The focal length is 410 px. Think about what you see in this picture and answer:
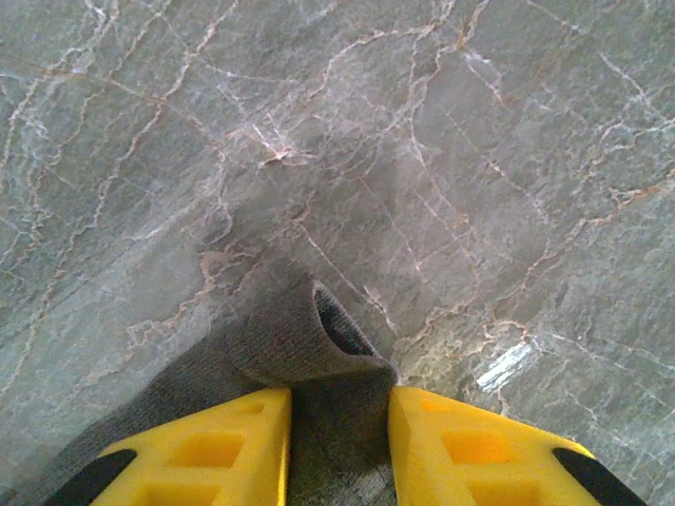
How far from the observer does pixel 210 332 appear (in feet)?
0.30

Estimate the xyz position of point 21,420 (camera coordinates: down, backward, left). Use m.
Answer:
(0.040, -0.095, 0.074)

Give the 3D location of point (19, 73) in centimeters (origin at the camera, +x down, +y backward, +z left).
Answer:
(-3.6, -8.3, 6.5)

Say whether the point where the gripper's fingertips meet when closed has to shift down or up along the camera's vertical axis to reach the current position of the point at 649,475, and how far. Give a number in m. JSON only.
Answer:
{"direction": "down", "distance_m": 0.022}

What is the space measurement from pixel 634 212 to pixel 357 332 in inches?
2.69

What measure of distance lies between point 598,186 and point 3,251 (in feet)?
0.43

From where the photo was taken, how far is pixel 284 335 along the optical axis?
8.9 cm

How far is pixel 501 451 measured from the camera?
69 millimetres

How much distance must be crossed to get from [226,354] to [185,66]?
0.06 metres

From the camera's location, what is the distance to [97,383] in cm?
9.4

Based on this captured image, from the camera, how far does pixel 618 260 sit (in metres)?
0.09

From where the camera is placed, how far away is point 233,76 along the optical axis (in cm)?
8.5

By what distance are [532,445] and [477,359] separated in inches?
1.28

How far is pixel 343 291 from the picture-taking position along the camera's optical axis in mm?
93

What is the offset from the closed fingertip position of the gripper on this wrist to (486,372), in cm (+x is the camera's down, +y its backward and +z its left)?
(-0.6, -0.4, -3.4)

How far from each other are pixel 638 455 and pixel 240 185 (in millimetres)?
117

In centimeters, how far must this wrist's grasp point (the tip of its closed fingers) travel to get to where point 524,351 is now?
4.4

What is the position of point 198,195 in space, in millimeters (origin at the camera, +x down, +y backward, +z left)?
(-12, -88, 31)

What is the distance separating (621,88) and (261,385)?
0.10 metres

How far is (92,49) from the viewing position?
8.3cm

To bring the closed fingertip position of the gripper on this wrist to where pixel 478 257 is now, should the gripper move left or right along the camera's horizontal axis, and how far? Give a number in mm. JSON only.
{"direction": "right", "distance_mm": 30}

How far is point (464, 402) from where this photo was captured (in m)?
0.10
